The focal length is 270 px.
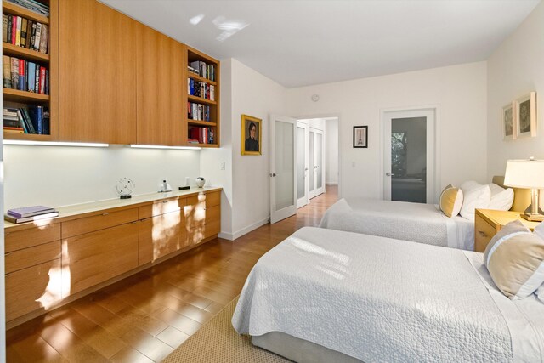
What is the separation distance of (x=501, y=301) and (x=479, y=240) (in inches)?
60.2

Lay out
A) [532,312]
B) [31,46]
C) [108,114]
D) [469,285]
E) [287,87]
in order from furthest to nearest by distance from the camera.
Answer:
1. [287,87]
2. [108,114]
3. [31,46]
4. [469,285]
5. [532,312]

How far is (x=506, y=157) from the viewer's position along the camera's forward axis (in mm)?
3445

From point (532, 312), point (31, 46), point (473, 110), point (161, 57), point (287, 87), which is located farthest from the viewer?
point (287, 87)

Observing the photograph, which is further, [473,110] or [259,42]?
[473,110]

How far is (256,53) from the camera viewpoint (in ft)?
12.5

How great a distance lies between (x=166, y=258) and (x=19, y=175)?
166 centimetres

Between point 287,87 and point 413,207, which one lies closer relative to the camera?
point 413,207

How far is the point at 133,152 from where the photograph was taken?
3256mm

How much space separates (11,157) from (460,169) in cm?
570

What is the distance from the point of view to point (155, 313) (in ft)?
7.26

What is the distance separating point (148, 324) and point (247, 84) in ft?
11.9

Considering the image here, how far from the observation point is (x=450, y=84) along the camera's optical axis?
171 inches

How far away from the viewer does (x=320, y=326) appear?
1487 millimetres

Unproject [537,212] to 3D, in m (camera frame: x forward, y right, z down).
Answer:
(2.45, 2.45, 0.29)

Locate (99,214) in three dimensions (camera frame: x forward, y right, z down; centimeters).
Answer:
(246, -161, 31)

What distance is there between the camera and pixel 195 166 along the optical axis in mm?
4238

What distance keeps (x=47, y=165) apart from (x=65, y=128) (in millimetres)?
432

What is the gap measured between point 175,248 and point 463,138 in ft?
15.3

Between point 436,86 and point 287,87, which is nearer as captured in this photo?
point 436,86

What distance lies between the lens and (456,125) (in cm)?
434

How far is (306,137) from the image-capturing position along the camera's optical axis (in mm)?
7031

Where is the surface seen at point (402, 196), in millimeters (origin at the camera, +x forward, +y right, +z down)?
(4863, 2391, 280)
